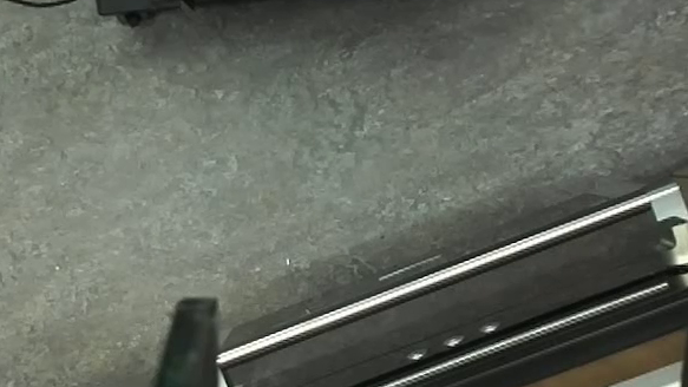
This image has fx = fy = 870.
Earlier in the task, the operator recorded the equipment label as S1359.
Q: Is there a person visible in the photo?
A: No, there is no person visible in the photo.
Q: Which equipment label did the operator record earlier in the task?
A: The operator recorded the equipment label as S1359.
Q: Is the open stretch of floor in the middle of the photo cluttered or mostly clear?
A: Mostly clear
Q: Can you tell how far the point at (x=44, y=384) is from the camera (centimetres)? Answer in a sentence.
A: I'd say 138.8 centimetres.
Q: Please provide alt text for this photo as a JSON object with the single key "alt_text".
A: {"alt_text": "A downward view of a mottled grey floor, with a dark panel edged by shiny metal strips at the lower right."}
